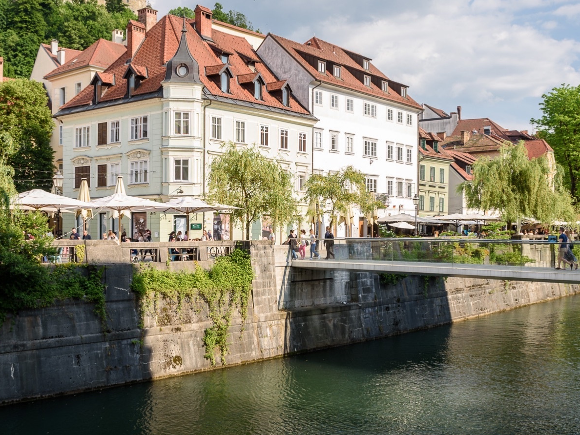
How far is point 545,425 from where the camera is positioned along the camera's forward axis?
2020 cm

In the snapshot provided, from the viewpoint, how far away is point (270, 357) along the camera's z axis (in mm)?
28861

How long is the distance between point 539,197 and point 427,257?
975 inches

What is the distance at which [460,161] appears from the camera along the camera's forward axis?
71.1 meters

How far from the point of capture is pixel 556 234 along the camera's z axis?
152ft

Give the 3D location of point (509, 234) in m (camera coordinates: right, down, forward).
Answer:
(12.46, 0.95, 42.01)

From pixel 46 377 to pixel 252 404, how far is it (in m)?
6.33

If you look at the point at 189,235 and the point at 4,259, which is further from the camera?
the point at 189,235

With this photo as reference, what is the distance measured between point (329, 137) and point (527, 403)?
101 ft

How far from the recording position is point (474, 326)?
126ft

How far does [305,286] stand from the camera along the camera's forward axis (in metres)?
30.9

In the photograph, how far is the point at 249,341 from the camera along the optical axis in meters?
28.2

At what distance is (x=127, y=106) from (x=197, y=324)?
2024cm

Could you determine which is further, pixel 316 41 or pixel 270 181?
pixel 316 41

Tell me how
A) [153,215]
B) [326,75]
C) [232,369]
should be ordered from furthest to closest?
[326,75] > [153,215] > [232,369]

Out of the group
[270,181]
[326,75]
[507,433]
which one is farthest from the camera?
[326,75]

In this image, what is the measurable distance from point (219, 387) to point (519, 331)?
18239 millimetres

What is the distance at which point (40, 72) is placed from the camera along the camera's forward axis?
2726 inches

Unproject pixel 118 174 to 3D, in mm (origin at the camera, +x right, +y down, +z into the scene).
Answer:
(-10312, -2617, 42940)

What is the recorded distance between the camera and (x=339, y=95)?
5203 centimetres

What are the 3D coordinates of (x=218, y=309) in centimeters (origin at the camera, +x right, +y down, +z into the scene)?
(-267, 345, 2708)

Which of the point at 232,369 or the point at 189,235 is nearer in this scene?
the point at 232,369

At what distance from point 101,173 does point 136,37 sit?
10661mm
